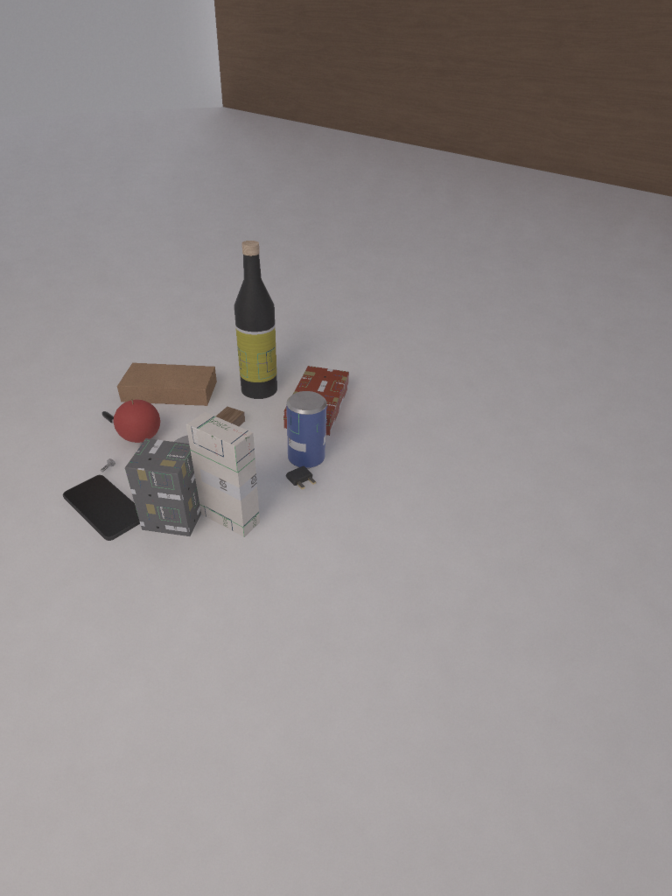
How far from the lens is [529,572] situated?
0.748 m

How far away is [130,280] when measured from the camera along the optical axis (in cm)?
154.5

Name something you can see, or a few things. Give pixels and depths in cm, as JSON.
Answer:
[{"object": "phone", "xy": [103, 507], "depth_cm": 80.6}]

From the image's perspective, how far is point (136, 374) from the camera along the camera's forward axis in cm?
105.8

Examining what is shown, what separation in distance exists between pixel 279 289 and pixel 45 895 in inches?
54.51

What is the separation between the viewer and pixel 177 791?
517mm

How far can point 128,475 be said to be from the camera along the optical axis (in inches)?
28.11

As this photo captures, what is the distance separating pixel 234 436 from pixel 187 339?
672mm

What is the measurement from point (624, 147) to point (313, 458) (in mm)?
2957

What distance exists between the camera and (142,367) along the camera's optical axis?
108.1cm

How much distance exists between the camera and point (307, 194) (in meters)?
2.451

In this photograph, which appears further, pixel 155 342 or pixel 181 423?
pixel 155 342

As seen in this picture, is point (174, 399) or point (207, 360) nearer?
point (174, 399)

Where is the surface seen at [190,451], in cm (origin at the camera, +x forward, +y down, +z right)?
(73.7, 0.6, -20.6)

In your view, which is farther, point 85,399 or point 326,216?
point 326,216

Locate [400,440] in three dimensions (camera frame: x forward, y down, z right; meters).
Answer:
(0.982, -0.014, 0.121)

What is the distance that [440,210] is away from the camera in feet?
7.611

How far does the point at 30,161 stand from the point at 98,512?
2.869m
